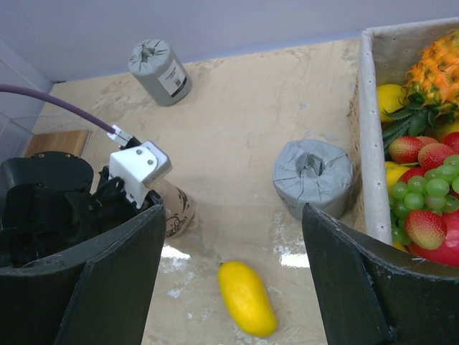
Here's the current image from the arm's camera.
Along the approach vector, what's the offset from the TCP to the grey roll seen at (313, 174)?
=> around 0.182 m
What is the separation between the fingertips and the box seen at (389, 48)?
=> around 0.395 m
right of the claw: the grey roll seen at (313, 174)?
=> yep
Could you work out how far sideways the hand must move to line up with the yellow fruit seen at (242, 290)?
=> right by 0.012 m
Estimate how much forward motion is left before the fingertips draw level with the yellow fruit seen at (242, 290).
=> around 0.054 m
